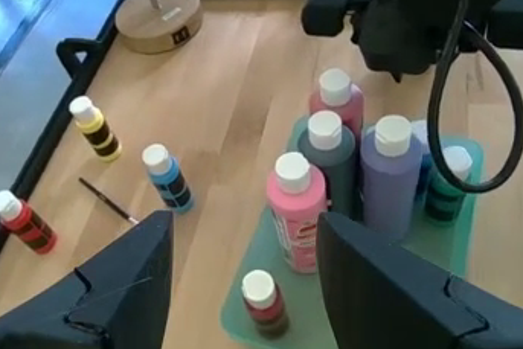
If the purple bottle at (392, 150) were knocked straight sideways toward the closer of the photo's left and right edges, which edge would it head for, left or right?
right
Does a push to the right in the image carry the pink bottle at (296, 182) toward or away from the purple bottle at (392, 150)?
toward
